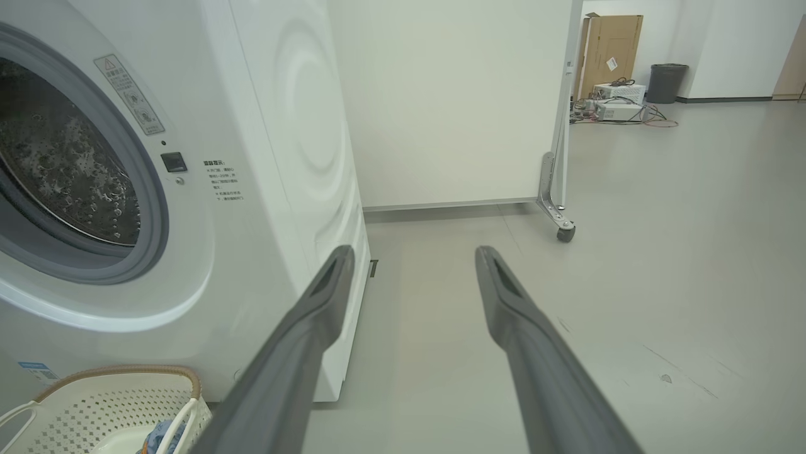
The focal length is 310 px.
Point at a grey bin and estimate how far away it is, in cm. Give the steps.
Position in the image: (664, 82)
Edge pixels: (649, 80), (680, 86)
Size in pixels = sqrt((680 - 649)^2 + (86 - 80)^2) = 32 px
Real size ≈ 26.0 cm
Distance from the camera = focal length * real size / size in pixels = 310 * 26.0 / 32 = 251.9 cm
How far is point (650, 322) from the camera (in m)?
0.671
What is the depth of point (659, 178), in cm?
133.7
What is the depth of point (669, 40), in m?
2.642
